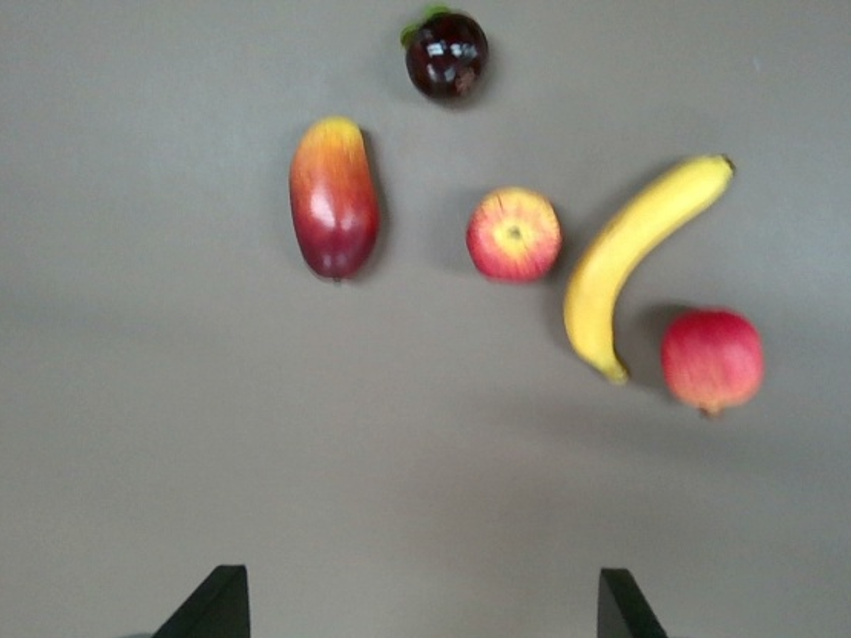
> To get the banana at (635,253) to the horizontal middle of the wrist-camera image, which way does it need to be moved sideways?
Left
> From the camera's view, does the apple at (515,233) sit left or right of the gripper?
Right
> If the camera-carrying gripper advances 10cm, do the fingertips travel past the point even with the banana at (635,253)? True or false?
False
